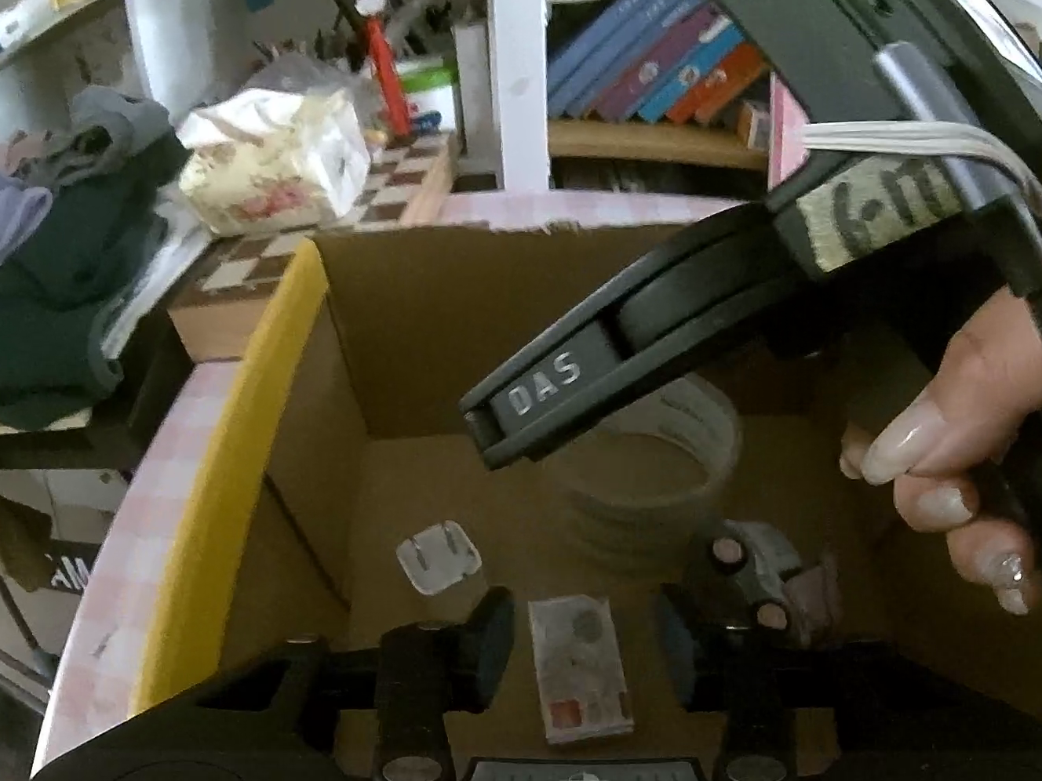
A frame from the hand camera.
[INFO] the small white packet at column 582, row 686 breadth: 0.030 metres
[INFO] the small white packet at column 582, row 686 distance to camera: 0.193 metres
